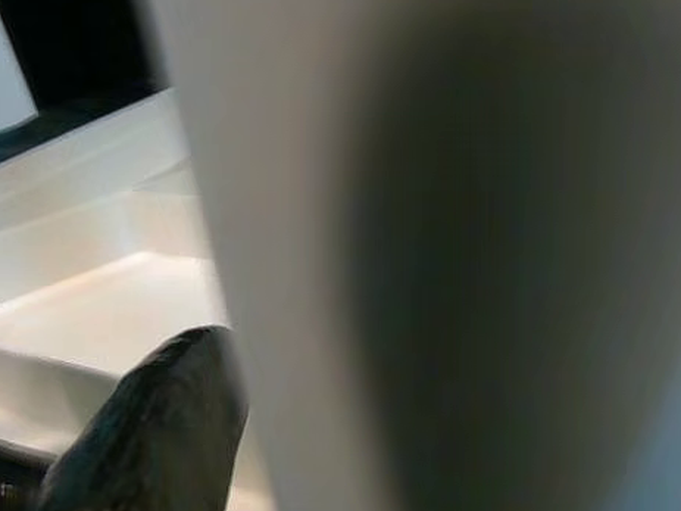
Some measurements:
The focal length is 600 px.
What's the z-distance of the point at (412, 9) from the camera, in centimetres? 7
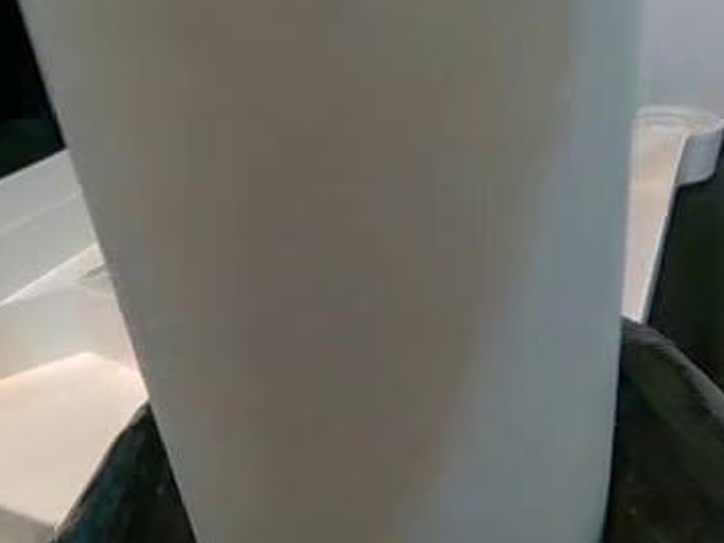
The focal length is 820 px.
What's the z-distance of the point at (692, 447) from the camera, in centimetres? 6
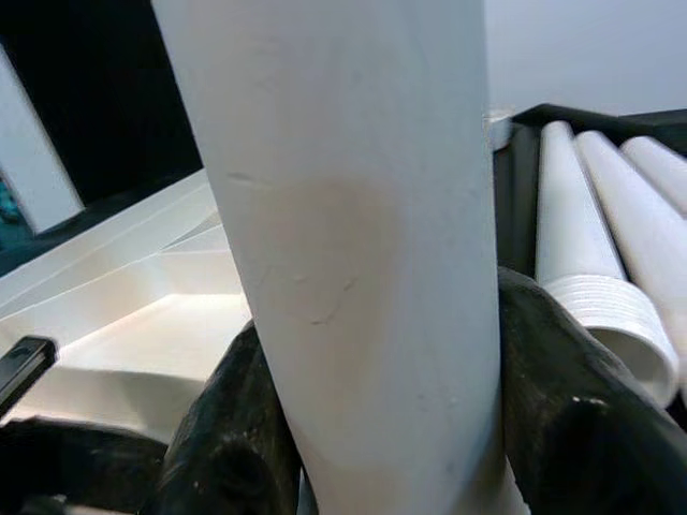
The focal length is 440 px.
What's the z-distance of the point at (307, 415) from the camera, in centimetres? 6
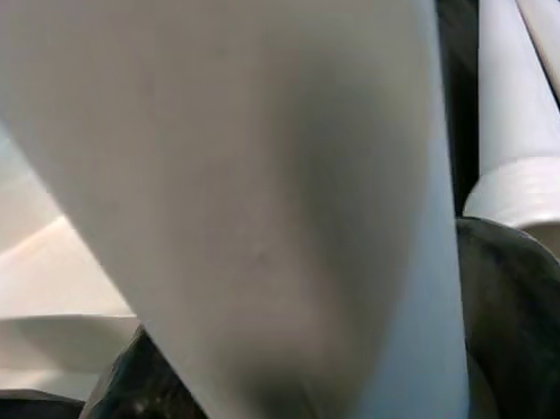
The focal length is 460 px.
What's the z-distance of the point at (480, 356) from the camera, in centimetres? 6
